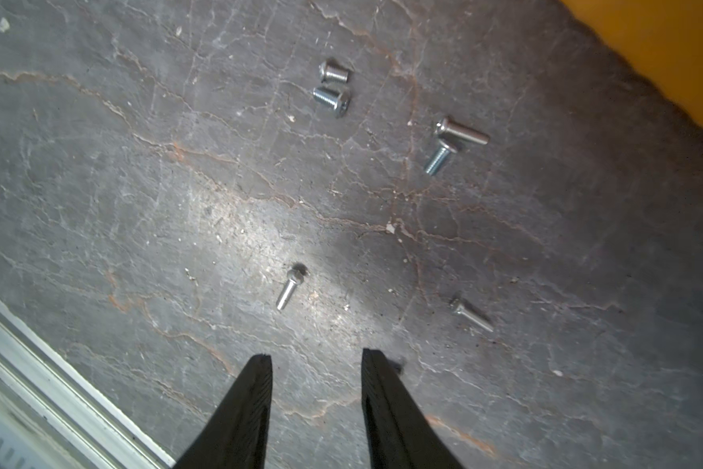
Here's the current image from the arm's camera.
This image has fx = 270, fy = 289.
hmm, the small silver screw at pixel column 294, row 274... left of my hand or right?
left
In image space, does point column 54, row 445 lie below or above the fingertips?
below
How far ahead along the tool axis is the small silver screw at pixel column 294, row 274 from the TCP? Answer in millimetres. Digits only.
53
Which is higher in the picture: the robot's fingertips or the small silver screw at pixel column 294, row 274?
the small silver screw at pixel column 294, row 274
